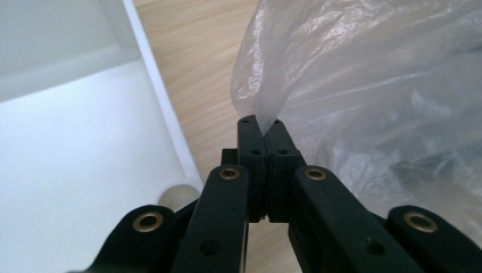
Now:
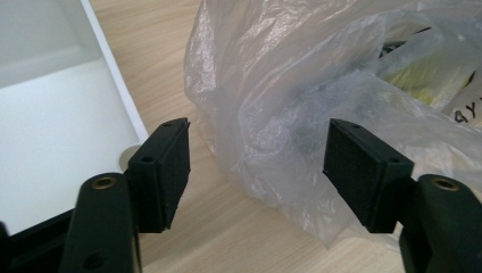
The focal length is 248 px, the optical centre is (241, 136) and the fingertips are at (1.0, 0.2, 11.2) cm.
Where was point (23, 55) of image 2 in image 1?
[61, 55]
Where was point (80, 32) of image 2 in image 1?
[119, 28]
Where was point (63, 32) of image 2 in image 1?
[101, 30]
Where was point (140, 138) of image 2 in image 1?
[186, 172]
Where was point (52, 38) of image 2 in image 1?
[91, 36]
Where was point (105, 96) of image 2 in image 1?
[142, 102]
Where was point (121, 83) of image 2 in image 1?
[160, 88]
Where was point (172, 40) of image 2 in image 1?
[218, 38]
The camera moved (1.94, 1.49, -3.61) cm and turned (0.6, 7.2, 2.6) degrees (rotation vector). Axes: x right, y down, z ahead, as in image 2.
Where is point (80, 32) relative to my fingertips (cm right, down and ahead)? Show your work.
Same point in image 1: (119, 28)
Lens distortion: small
Corrected for the turn = (119, 28) rotated by (-0.6, -7.2, -2.6) degrees = (73, 30)
Parallax in x = 73 - 80 = -7 px, too small to triangulate
Estimated depth ~ 22.3 cm
Right of the camera ~ -14.7 cm
Down from the camera ~ -9.5 cm
Offset = (right, down, depth) - fingertips = (-14.7, -9.5, 22.3) - (1.0, 0.2, 11.2) = (-15.7, -9.7, 11.1) cm
Between the fingers? no
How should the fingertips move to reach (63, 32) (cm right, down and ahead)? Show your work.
Same point in image 1: (101, 30)
Lens distortion: small, but the shift is too small to rely on once the turn is undone
Estimated depth ~ 22.0 cm
Right of the camera ~ -16.0 cm
Down from the camera ~ -9.4 cm
Offset = (right, down, depth) - fingertips = (-16.0, -9.4, 22.0) - (1.0, 0.2, 11.2) = (-17.0, -9.6, 10.8) cm
Between the fingers? no
